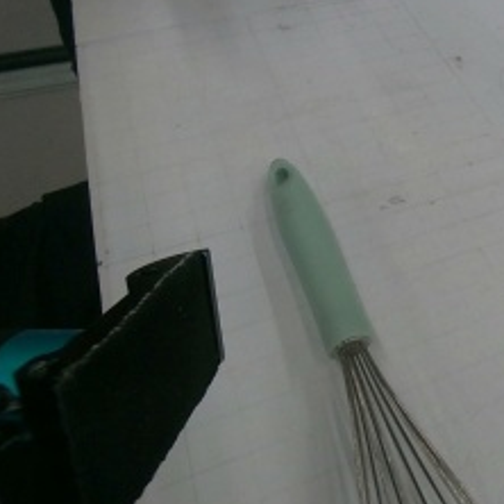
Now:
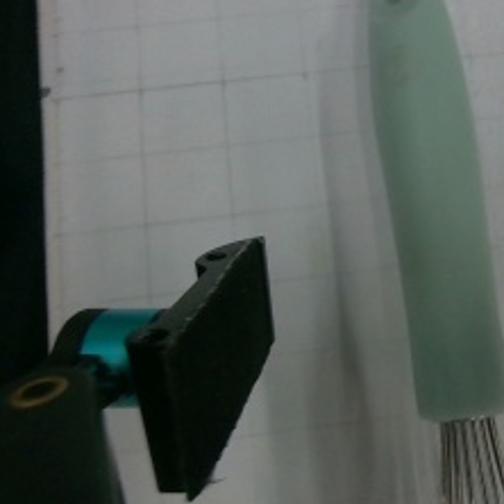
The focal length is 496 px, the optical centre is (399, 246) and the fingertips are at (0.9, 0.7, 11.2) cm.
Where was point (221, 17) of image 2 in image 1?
[193, 210]
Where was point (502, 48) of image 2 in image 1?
[341, 197]
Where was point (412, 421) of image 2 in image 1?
[328, 377]
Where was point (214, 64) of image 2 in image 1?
[192, 232]
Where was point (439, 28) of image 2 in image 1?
[304, 189]
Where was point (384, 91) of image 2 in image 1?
[282, 219]
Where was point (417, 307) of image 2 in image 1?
[315, 302]
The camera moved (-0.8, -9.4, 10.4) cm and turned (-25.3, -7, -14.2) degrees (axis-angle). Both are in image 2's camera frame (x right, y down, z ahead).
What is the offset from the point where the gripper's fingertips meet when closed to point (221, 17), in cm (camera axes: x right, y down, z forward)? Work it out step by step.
Same point in image 1: (193, 210)
Lens distortion: small
Without the rotation = (193, 210) rotated by (25.3, 7, 14.2) degrees = (280, -76)
Shift in y = -76 - 17 = -93 px
Pixels from centre = -76 - 246 = -322 px
Depth = (focal length × move down - pixels from centre × move ahead) / shift = (496 × (-9.4) - (-322) × 10.4) / (-93) = (-4662.4 - (-3348.8)) / (-93) = -1313.6 / (-93) = 14.1 cm
Right of the camera = (x - centre x) × depth / focal length = (221 - 399) × 14.1 / 496 = -5.1 cm
Down from the camera = (y - centre y) × depth / focal length = (17 - 246) × 14.1 / 496 = -6.5 cm
From the fingertips = (right, down, depth) - fingertips = (-5.1, -6.5, 14.1) - (0.9, 0.7, 11.2) = (-6.0, -7.2, 2.9) cm
If I closed now, would that point be between the fingertips? no
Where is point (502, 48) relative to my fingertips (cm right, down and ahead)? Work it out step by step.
Same point in image 1: (341, 197)
Lens distortion: small
Without the rotation = (341, 197) rotated by (25.3, 7, 14.2) degrees = (444, -56)
Shift in y = -56 - 48 = -104 px
Pixels from centre = -56 - 246 = -302 px
Depth = (focal length × move down - pixels from centre × move ahead) / shift = (496 × (-9.4) - (-302) × 10.4) / (-104) = (-4662.4 - (-3140.8)) / (-104) = -1521.6 / (-104) = 14.6 cm
Right of the camera = (x - centre x) × depth / focal length = (502 - 399) × 14.6 / 496 = 3.0 cm
Down from the camera = (y - centre y) × depth / focal length = (48 - 246) × 14.6 / 496 = -5.8 cm
From the fingertips = (right, down, depth) - fingertips = (3.0, -5.8, 14.6) - (0.9, 0.7, 11.2) = (2.1, -6.5, 3.4) cm
If I closed now, would that point be between the fingertips? no
